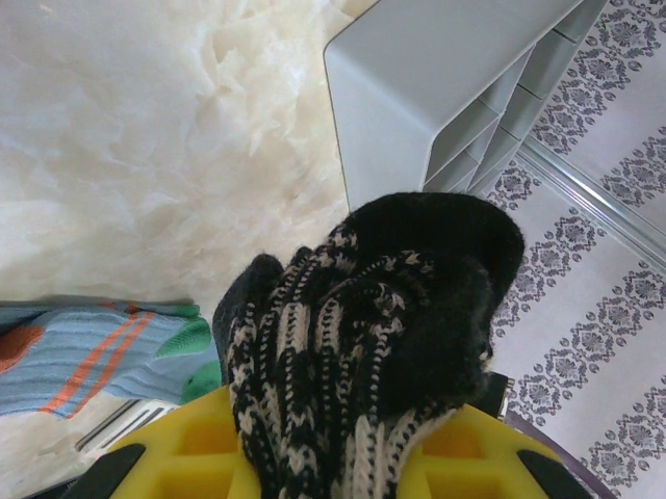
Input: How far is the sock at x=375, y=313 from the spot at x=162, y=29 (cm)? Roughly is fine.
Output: approx. 14 cm
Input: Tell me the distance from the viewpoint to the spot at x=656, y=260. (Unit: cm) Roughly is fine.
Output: approx. 65 cm
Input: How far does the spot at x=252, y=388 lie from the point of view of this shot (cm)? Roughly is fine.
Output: approx. 7 cm
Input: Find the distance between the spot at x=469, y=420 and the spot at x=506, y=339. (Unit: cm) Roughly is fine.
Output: approx. 67 cm
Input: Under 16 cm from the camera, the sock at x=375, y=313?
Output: yes
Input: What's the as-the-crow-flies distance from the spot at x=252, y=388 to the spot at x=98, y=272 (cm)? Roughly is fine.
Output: approx. 19 cm
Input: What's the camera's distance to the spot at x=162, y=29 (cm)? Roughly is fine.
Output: approx. 15 cm
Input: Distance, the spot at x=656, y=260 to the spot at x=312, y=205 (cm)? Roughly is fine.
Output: approx. 62 cm
